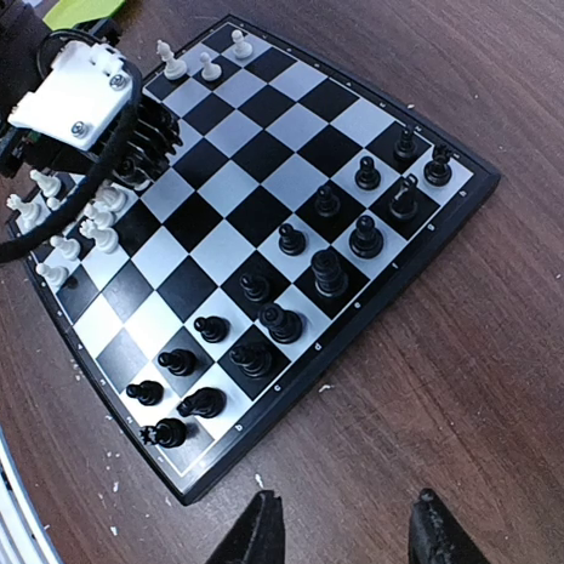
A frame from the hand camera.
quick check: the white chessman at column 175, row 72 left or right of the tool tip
Left, no doubt.
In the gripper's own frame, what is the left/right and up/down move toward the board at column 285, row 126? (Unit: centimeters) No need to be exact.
To center the board at column 285, row 126 on the tool axis, the gripper moves 4 cm to the left and 8 cm up.
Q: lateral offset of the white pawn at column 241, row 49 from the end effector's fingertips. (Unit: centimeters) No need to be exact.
8 cm to the left, approximately.
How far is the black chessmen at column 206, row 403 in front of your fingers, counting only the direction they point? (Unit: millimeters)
101 mm.
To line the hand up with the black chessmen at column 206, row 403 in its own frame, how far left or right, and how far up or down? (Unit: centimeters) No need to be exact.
The in-plane displacement from the gripper axis to the black chessmen at column 206, row 403 amounts to 7 cm to the left and 5 cm down.
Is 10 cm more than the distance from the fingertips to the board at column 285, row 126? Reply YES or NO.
NO.
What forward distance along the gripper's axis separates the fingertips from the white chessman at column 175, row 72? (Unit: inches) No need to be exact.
I'd say 11 in.
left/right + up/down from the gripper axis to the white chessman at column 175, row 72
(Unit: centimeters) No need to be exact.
You'd move 14 cm to the left and 13 cm up.
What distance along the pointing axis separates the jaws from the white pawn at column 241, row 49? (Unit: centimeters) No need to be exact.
28 cm more.
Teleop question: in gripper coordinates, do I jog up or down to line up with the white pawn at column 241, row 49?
In the end effector's frame, the vertical direction toward the white pawn at column 241, row 49 is up.
